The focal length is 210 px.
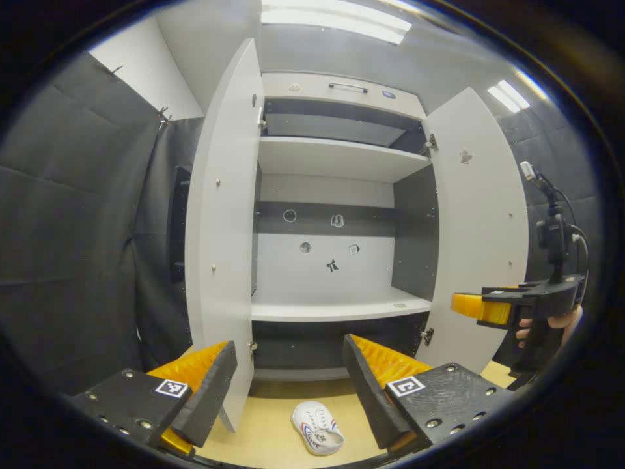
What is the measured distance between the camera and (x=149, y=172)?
2.161ft

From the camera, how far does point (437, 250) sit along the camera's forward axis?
483 millimetres

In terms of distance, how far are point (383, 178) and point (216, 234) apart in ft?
2.11

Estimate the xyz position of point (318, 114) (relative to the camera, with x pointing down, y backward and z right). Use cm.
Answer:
(-42.5, -55.0, 3.4)

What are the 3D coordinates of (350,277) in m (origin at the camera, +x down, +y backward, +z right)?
(0.165, -0.686, 0.132)

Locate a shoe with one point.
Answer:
(317,427)

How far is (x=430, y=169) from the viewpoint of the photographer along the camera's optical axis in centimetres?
50.8

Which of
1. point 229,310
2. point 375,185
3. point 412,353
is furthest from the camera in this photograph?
point 375,185

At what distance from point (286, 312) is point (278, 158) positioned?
1.487 feet

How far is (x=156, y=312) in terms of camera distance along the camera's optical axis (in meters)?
0.60

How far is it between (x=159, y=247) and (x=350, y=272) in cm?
72.2

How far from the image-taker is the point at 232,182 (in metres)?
0.24

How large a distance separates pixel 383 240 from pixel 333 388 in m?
0.58

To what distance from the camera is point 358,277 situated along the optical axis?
0.69 metres

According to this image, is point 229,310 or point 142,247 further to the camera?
point 142,247

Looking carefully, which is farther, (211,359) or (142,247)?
(142,247)

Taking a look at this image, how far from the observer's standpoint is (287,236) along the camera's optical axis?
65.4 cm

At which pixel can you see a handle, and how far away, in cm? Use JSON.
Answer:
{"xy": [346, 86], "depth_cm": 48.1}

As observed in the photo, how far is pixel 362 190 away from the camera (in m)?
0.71
